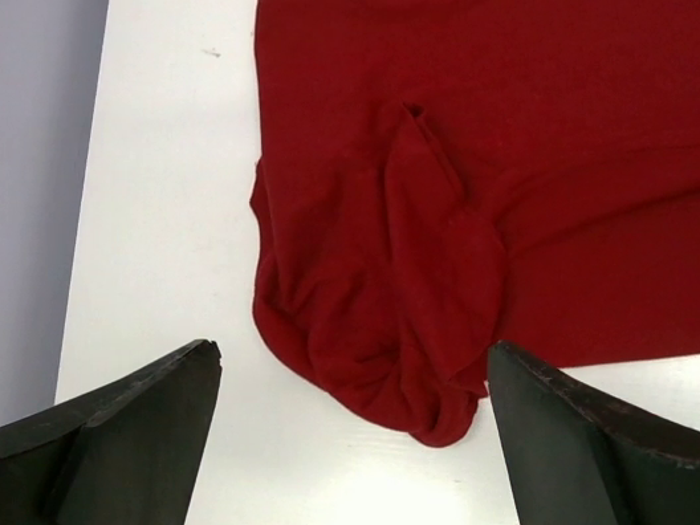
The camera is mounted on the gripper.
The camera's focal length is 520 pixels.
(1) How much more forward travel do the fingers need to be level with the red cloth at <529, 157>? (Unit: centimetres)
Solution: 21.2
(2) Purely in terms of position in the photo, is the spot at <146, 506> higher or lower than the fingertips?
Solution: lower
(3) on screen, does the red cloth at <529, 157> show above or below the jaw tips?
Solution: above
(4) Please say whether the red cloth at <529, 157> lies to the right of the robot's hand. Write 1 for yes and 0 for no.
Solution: 1
